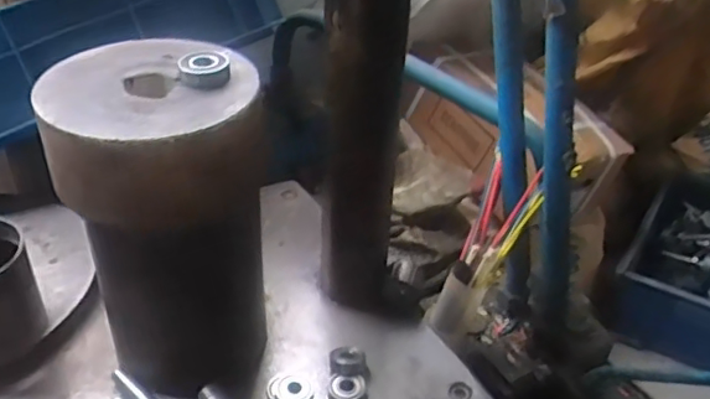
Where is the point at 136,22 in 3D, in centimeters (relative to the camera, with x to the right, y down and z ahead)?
(-22.6, -18.3, 71.6)

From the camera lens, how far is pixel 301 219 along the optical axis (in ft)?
2.451

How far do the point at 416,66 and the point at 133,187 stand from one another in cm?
45.2

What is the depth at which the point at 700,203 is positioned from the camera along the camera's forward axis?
4.135ft

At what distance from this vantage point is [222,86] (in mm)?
471

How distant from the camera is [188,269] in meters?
0.510

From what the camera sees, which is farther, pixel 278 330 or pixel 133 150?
pixel 278 330

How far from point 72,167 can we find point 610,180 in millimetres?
939

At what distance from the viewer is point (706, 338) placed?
112.7 centimetres

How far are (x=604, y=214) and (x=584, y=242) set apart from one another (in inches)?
2.28

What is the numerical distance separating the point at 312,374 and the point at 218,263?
13.1 cm

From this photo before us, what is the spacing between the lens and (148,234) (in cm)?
47.1

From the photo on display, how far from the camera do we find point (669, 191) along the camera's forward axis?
1248 mm

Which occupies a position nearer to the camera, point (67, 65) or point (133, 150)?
point (133, 150)

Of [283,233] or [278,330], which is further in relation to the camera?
[283,233]

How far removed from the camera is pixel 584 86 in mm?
1226

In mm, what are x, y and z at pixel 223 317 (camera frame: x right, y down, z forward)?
(-107, 96, 559)

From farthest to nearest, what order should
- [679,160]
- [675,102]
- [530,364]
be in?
[679,160] > [675,102] > [530,364]

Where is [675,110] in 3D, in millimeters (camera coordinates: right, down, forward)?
(518, -143, 1128)

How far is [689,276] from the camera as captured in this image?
1.221m

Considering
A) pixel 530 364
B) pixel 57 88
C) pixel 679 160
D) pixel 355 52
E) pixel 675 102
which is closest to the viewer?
pixel 57 88

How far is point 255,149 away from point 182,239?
83 mm

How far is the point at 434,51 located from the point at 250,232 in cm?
72.6
